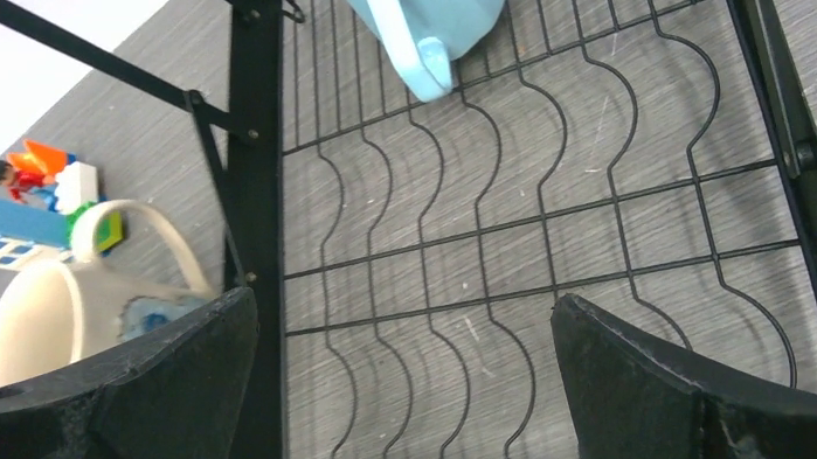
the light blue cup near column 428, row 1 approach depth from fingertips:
18 centimetres
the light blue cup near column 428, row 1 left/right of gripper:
Right
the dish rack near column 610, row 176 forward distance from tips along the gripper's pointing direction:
11 centimetres
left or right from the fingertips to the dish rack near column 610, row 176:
Right
